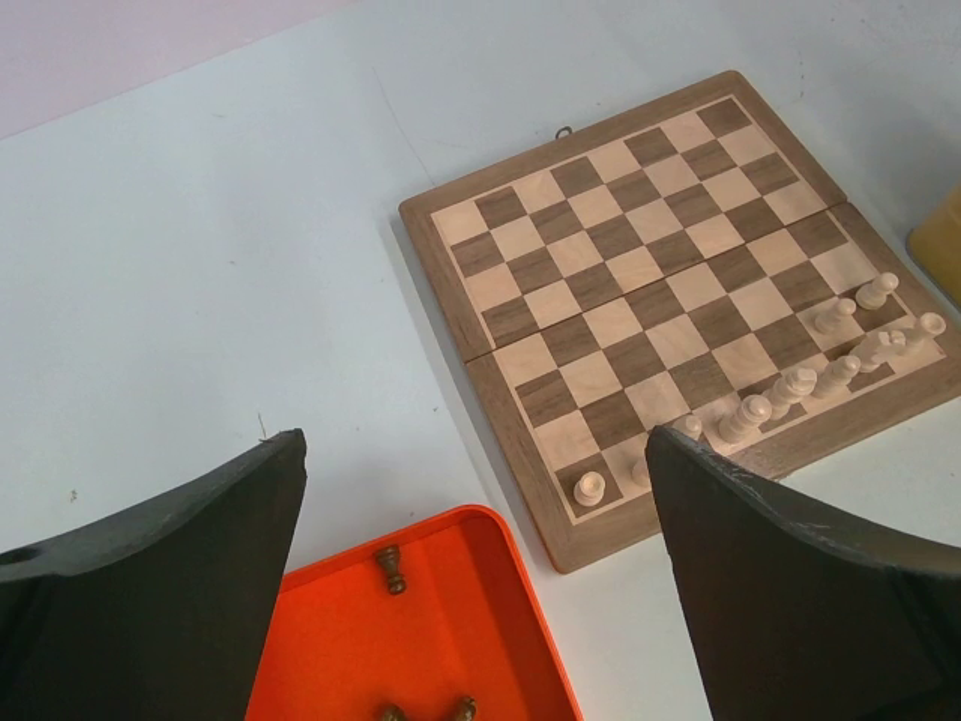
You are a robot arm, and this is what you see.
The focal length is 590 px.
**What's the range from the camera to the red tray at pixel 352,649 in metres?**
0.344 m

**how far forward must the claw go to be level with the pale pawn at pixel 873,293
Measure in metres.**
0.178 m

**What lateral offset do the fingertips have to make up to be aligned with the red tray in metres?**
left: 0.077 m

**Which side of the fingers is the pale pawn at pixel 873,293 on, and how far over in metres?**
right: 0.240 m

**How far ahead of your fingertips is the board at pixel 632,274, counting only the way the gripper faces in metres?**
0.216 m

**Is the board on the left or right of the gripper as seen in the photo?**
right

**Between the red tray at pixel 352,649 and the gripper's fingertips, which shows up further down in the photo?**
the red tray at pixel 352,649

